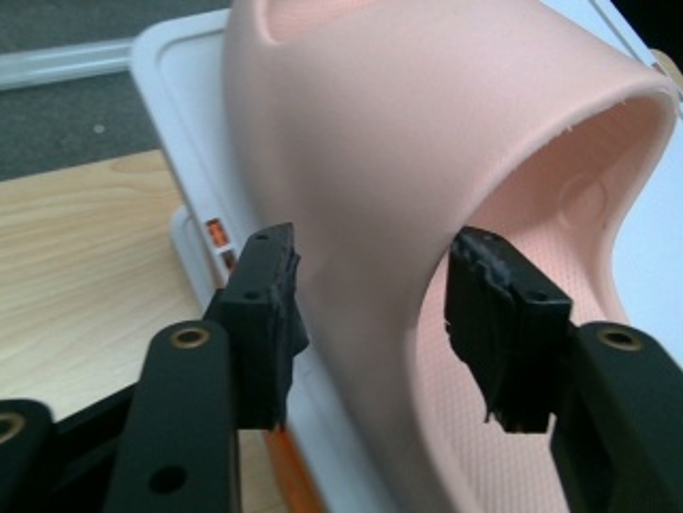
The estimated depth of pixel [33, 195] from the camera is 30.8 cm.
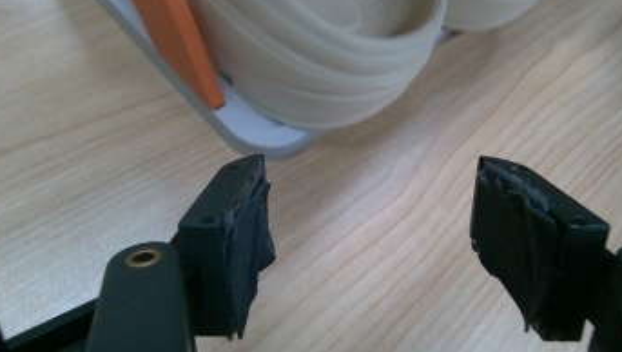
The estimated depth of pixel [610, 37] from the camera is 27.5 cm.
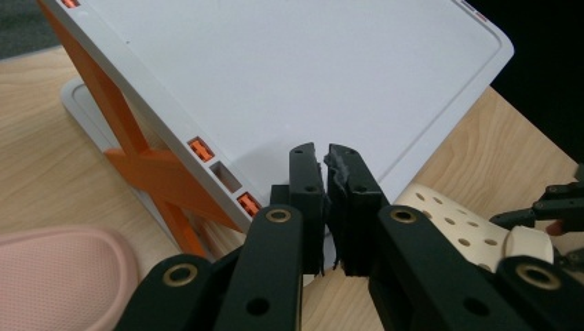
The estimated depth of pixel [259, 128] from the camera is 11.9 cm.
